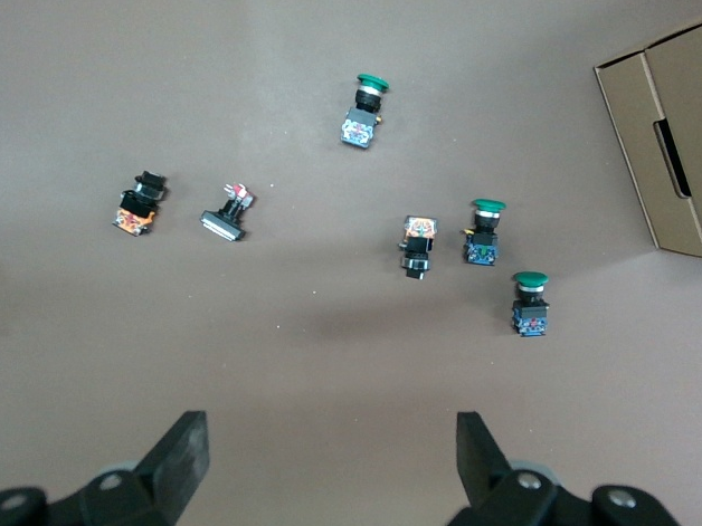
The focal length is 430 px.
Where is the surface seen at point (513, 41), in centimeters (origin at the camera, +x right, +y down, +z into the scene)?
(19.0, -25.9, 50.2)

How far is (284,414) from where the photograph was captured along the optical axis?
1.956 feet

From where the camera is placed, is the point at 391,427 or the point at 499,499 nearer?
the point at 499,499

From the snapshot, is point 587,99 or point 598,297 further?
point 598,297

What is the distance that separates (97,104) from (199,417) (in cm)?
50.9

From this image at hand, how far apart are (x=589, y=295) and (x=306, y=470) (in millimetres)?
456

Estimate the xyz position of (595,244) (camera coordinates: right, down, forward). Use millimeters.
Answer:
(311, -24, 546)

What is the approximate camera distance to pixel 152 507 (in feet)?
0.360

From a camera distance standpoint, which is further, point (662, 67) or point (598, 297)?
point (598, 297)

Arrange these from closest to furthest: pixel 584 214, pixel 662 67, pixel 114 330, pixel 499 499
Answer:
pixel 499 499 < pixel 662 67 < pixel 584 214 < pixel 114 330

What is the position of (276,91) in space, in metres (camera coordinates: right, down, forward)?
(-0.089, -0.205, 0.516)

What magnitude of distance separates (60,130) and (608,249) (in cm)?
70.0

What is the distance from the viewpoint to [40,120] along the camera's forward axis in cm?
52.5

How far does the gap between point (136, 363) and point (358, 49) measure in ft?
1.625

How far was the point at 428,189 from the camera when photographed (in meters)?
0.535

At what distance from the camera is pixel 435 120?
52.0 cm

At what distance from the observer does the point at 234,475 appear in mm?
615

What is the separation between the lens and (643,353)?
1.880ft

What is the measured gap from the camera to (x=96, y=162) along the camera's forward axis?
21.03 inches

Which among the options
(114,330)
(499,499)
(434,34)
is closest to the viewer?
(499,499)

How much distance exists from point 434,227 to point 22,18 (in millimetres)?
540

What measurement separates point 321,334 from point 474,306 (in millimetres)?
204

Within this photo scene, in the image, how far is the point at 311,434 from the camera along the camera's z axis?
602 mm
